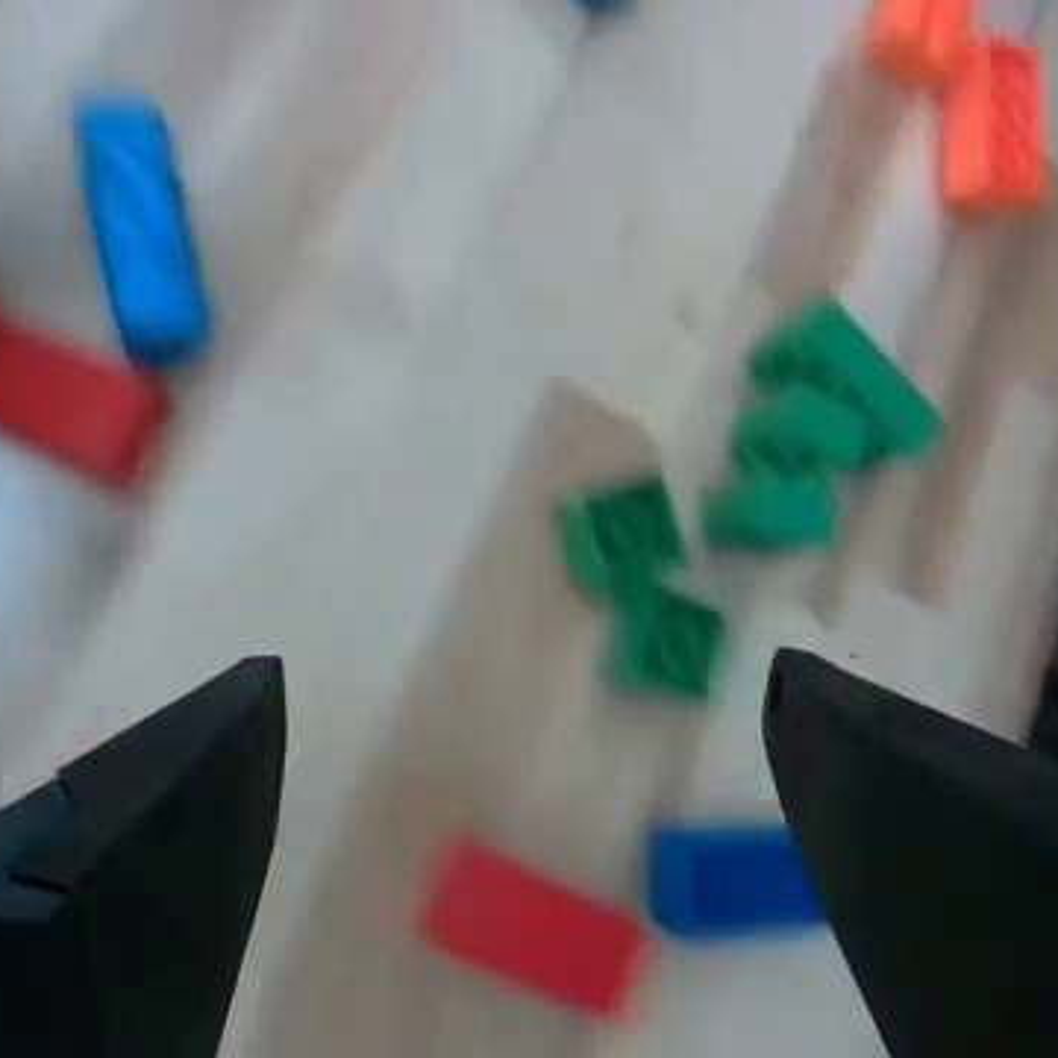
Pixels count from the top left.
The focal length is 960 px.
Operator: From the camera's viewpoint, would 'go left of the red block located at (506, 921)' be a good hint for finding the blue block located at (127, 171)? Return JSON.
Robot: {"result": "yes"}
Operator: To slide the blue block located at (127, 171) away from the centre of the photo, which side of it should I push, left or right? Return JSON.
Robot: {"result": "right"}
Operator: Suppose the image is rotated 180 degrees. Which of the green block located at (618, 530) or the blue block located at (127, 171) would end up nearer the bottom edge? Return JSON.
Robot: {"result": "the blue block"}
